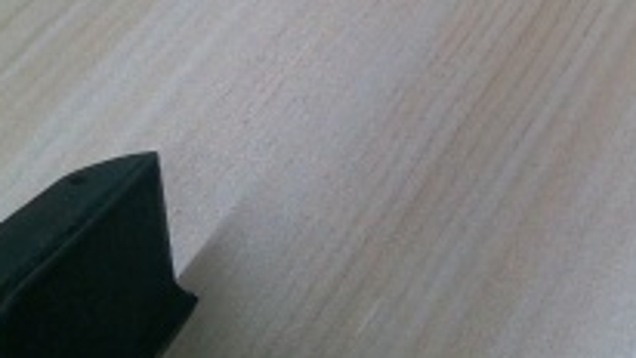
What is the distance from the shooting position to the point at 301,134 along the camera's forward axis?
0.113 m

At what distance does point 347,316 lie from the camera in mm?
99

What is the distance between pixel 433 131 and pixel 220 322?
0.044 m

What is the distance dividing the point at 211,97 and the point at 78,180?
38 millimetres

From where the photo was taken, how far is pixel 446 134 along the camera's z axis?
0.109 metres

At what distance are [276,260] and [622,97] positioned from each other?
64mm

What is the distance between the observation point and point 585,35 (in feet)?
0.374

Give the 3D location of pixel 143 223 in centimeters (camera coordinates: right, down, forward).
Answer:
(-2.0, 0.5, 8.5)

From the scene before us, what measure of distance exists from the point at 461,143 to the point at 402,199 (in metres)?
0.014

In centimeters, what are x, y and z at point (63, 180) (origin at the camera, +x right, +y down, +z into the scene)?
(-3.0, 0.0, 8.5)

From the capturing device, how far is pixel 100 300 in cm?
7.6

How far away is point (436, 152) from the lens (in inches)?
4.25

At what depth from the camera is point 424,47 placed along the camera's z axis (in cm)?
11.7

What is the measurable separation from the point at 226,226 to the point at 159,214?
0.068 feet

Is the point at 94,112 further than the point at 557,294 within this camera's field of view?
Yes

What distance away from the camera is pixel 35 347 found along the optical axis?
67 millimetres

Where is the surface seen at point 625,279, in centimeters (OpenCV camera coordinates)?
(4.6, 1.5, 9.5)

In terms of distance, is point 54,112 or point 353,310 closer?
point 353,310

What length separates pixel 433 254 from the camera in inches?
3.97

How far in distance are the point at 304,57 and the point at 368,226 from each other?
0.112 ft
